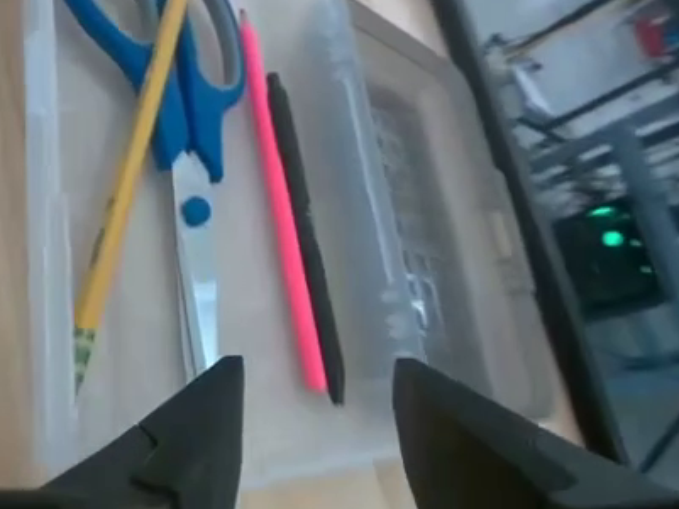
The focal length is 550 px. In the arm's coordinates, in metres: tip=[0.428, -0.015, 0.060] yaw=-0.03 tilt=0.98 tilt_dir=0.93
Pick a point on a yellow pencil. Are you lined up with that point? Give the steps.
Yellow pencil: at (110, 235)
Spot straight below the gripper: (137, 420)
Gap right in the picture ≈ -0.021 m
Gap up in the picture ≈ 0.050 m
Picture right, in the arm's axes = (cos(yaw), sin(yaw)) = (cos(-0.03), sin(-0.03)) = (1.000, -0.030)
Picture up, in the arm's axes = (-sin(yaw), cos(yaw)) = (0.030, 1.000)
Move = gap right × picture right + gap up × picture up = -0.021 × (1.000, -0.030) + 0.050 × (0.030, 1.000) = (-0.019, 0.051) m
New position = tip + move = (0.428, -0.015) + (-0.019, 0.051) = (0.409, 0.036) m
Length of the move = √((-0.019)² + 0.051²) = 0.054 m
Lined up (within 0.02 m)? 0.054 ≥ 0.02, so no
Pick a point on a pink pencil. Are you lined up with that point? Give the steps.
Pink pencil: at (254, 63)
Spot straight below the gripper: (137, 420)
Gap right in the picture ≈ 0.033 m
Gap up in the picture ≈ 0.151 m
Picture right, in the arm's axes = (cos(yaw), sin(yaw)) = (cos(-0.03), sin(-0.03)) = (1.000, -0.030)
Picture up, in the arm's axes = (-sin(yaw), cos(yaw)) = (0.030, 1.000)
Move = gap right × picture right + gap up × picture up = 0.033 × (1.000, -0.030) + 0.151 × (0.030, 1.000) = (0.038, 0.150) m
New position = tip + move = (0.428, -0.015) + (0.038, 0.150) = (0.466, 0.135) m
Length of the move = √(0.038² + 0.150²) = 0.155 m
Lined up (within 0.02 m)? 0.155 ≥ 0.02, so no
